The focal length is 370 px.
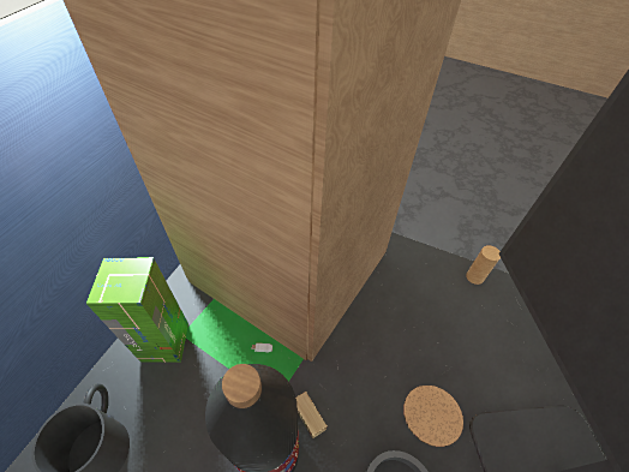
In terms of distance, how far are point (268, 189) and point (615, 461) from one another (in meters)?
0.47

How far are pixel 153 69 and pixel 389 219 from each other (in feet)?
1.40

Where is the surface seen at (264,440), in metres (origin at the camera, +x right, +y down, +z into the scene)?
(-0.043, 0.176, 0.314)

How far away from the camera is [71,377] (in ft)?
2.80

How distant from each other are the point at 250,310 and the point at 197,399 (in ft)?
0.52

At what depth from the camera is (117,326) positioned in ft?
1.62

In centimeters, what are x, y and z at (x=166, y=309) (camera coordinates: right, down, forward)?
(-22.2, 11.0, 53.7)

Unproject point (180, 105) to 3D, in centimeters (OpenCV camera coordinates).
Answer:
(-12.4, -12.1, 33.7)

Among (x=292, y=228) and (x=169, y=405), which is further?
(x=169, y=405)

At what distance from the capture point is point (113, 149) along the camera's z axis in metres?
0.75

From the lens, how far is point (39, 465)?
0.43m

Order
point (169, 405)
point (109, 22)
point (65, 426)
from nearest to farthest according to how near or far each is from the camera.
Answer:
point (109, 22) < point (65, 426) < point (169, 405)

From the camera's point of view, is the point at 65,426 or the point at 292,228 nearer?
the point at 292,228

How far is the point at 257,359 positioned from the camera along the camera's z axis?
612mm

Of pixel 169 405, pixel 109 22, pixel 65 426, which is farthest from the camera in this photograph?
pixel 169 405

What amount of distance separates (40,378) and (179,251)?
0.49m

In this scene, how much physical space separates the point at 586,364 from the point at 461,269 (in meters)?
0.31

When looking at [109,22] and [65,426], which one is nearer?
[109,22]

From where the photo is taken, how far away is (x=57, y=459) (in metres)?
0.48

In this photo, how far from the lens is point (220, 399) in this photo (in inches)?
12.38

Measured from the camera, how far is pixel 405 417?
1.849 feet

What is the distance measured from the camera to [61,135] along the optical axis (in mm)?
634

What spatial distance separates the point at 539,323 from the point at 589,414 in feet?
0.38
